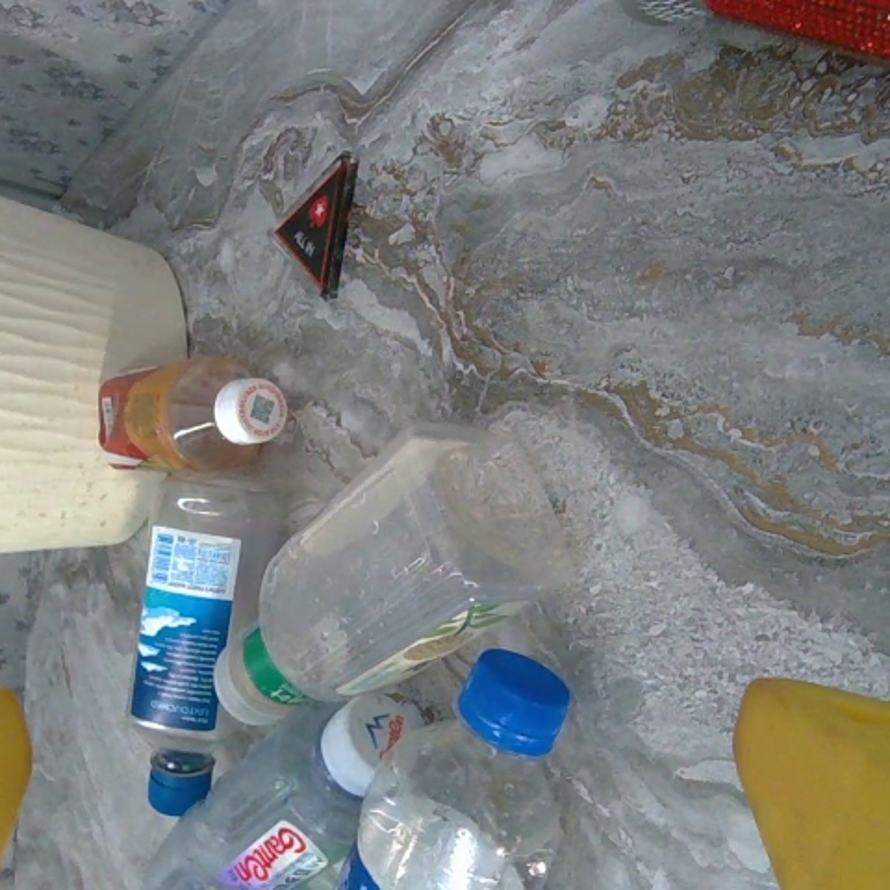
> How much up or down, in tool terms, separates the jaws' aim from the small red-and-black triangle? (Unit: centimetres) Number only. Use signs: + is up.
+1.6
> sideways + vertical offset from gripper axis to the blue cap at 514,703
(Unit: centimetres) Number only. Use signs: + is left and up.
[-3.9, -8.1]
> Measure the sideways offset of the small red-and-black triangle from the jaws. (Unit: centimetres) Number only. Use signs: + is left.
+3.0
